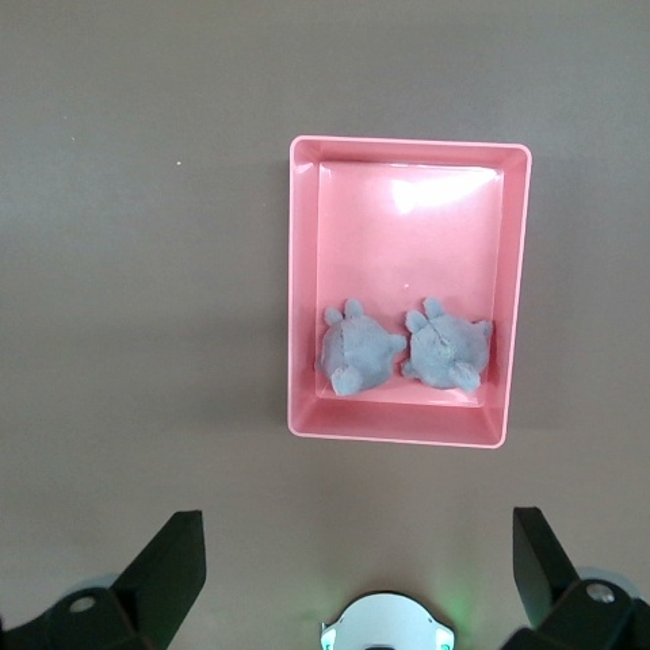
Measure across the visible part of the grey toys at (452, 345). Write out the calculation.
Physical span: about 9.2 cm
Edges: (411, 340), (488, 350)
Span in pixels = sqrt((488 - 411)^2 + (350 - 340)^2) = 78 px
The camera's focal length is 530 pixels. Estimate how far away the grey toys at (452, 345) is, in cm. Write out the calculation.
Distance = focal length * physical span / span in pixels = 530 * 9.2 / 78 = 62.5 cm
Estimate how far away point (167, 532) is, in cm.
13.5
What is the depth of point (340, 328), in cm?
62.0
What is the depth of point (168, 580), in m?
0.126
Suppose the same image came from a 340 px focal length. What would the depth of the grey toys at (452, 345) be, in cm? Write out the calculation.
Distance = focal length * physical span / span in pixels = 340 * 9.2 / 78 = 40.1 cm
